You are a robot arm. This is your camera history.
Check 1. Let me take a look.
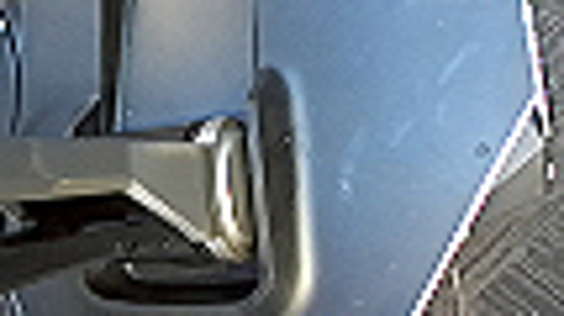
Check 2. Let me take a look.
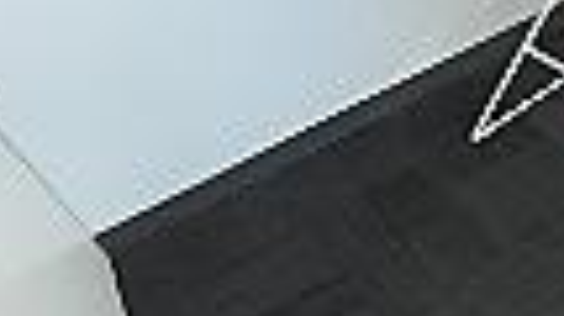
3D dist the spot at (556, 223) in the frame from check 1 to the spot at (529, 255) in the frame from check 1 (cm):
5.2
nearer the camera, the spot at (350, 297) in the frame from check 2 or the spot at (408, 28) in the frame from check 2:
spot at (350, 297) in the frame from check 2
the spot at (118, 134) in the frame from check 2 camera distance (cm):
96.7
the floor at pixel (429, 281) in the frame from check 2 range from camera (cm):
100.4
